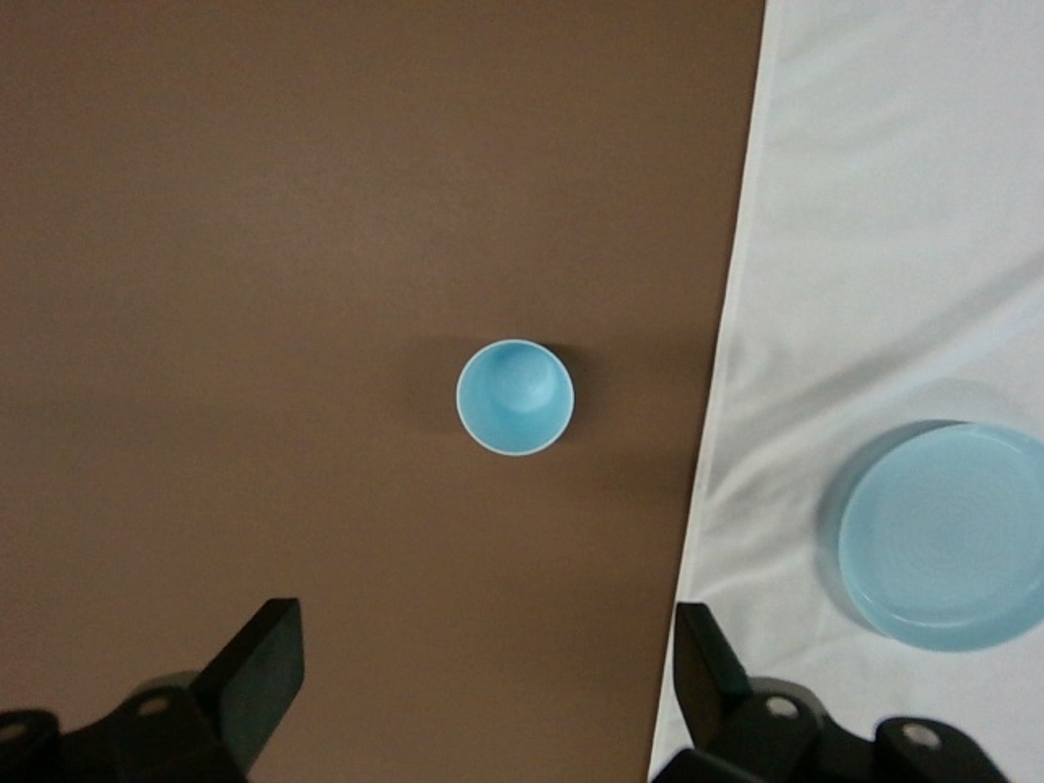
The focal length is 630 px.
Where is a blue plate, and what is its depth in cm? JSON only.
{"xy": [945, 532], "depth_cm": 49.4}
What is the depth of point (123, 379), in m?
0.513
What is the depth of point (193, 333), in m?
0.504
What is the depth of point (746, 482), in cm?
50.0
